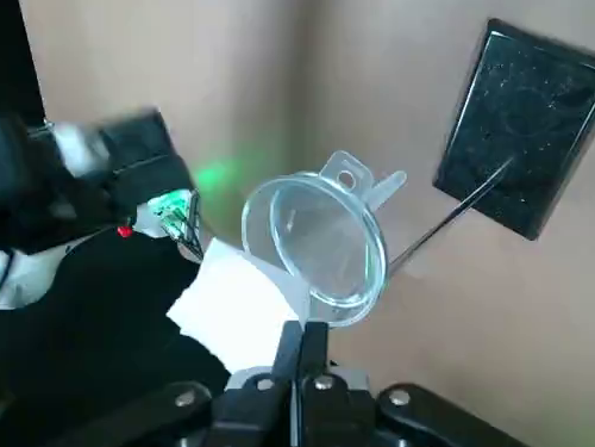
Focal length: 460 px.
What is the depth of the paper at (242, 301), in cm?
17.0
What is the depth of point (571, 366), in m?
0.55
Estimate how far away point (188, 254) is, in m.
1.06
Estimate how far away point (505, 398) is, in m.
0.64
